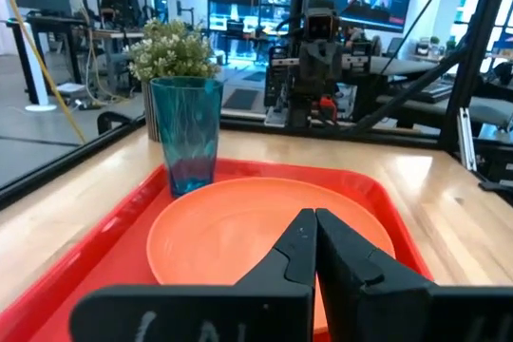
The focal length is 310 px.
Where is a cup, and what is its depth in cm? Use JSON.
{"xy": [187, 96], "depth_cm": 36.6}
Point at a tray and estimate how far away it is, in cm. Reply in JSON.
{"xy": [104, 261], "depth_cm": 31.3}
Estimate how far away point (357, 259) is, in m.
0.07
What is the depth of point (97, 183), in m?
0.46
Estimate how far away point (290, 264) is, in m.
0.07
